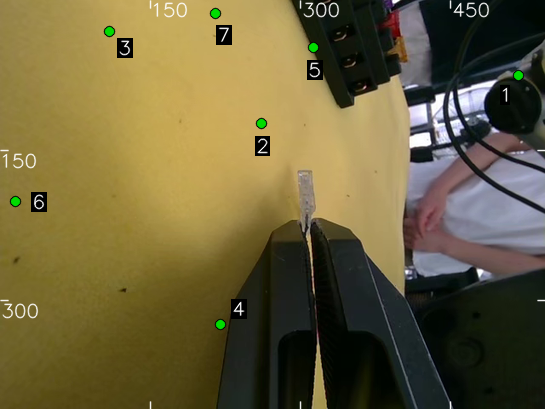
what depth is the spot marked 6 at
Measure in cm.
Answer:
5.0 centimetres
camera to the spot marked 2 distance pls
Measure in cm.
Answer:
11.3 centimetres
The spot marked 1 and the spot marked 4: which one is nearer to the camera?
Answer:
the spot marked 4
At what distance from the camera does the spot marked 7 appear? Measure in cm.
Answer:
10.3 centimetres
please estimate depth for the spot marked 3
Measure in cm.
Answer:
6.9 centimetres
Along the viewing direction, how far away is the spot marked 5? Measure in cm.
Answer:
17.4 centimetres
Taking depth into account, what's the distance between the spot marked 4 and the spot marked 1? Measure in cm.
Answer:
38.2 centimetres
